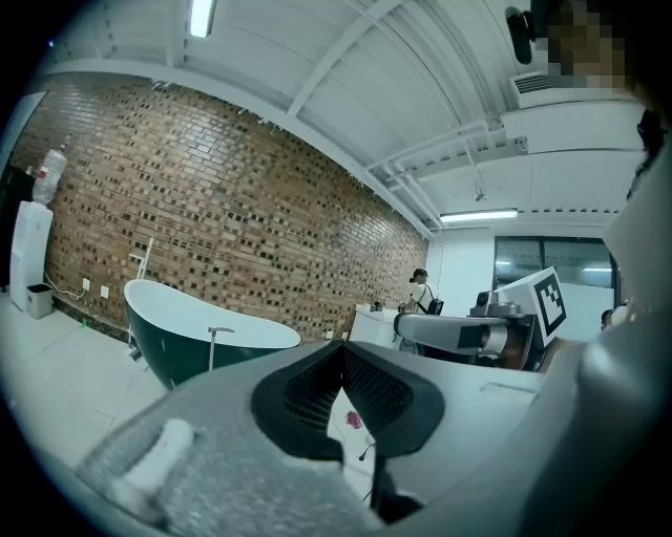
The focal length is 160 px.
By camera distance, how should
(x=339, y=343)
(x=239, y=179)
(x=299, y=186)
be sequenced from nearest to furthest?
1. (x=339, y=343)
2. (x=239, y=179)
3. (x=299, y=186)

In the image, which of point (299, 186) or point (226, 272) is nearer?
point (226, 272)

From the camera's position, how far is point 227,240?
1.172 meters

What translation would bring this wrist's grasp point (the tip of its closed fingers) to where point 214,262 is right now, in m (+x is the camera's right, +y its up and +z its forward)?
(-1.029, 0.074, 1.013)

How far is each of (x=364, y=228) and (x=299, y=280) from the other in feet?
3.659

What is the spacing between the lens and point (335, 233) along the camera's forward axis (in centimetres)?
180.8

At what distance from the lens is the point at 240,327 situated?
1.025 metres

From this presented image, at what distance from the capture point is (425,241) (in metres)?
3.198

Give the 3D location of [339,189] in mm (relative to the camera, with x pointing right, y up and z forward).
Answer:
(24, 920, 1802)

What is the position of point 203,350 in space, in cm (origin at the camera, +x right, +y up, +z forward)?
(-67.6, -43.2, 59.5)

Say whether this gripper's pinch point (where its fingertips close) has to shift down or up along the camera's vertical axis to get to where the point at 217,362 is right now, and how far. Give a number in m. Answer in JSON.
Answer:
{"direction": "down", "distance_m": 0.463}

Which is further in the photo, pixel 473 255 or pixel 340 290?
pixel 473 255

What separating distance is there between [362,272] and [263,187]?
5.061 feet

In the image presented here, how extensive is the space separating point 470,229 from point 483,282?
111.8 centimetres

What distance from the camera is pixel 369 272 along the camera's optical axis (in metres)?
2.182

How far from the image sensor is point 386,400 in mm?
61

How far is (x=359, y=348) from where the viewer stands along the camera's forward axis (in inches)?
3.89

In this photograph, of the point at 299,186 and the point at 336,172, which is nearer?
the point at 299,186

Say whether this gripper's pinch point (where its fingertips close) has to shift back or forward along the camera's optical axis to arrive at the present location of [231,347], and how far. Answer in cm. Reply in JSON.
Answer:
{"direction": "forward", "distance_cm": 58.7}

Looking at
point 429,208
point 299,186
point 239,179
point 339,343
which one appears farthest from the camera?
point 429,208

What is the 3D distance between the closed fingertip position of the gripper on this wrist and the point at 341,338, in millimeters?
2071

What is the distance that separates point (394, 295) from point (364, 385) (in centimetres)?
271.8

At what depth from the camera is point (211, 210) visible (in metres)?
1.070

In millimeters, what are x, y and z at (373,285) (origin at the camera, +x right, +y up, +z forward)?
(516, -300, 2248)

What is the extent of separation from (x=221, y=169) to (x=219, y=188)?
0.179 meters

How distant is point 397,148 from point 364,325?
7.585 ft

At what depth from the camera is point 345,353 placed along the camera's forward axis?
10.0cm
